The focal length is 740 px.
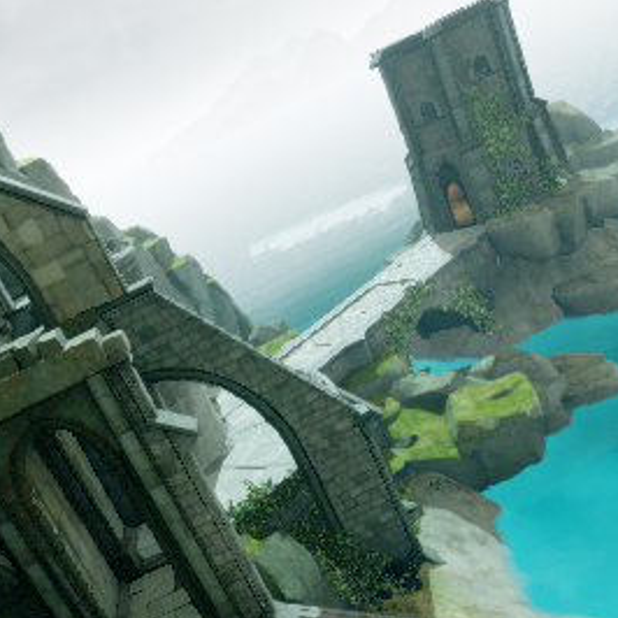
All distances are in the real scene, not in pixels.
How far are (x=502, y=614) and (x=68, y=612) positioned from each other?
463 inches

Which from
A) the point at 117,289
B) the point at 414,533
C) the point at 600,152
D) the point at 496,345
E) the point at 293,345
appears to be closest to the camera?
the point at 117,289

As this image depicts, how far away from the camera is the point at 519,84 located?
129 ft

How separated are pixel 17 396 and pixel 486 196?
97.4 feet

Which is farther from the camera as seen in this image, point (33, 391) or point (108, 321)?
point (108, 321)

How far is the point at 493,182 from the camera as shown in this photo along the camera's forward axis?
128 feet

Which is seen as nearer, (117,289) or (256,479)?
(117,289)

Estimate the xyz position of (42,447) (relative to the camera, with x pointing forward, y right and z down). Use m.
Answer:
(19.33, -7.29, 3.80)

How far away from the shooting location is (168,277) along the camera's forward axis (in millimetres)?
35964

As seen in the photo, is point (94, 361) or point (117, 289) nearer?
point (94, 361)

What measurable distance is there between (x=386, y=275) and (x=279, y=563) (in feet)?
69.9

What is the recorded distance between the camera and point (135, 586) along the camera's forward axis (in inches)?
797

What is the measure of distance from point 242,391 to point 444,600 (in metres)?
8.23

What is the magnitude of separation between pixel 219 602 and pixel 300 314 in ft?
190

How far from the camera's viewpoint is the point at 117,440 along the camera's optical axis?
1560 cm

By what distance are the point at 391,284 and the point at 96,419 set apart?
24003 mm

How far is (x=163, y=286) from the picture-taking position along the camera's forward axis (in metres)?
35.5

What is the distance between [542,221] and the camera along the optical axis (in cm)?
3774

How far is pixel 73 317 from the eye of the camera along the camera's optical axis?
1885 centimetres

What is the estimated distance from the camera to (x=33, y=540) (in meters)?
15.8

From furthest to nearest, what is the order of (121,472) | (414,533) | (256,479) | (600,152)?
(600,152)
(256,479)
(414,533)
(121,472)

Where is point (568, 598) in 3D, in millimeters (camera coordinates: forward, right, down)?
(21239, 7326, 8356)

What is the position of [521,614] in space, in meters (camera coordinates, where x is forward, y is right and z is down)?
(20.49, 5.85, 8.58)
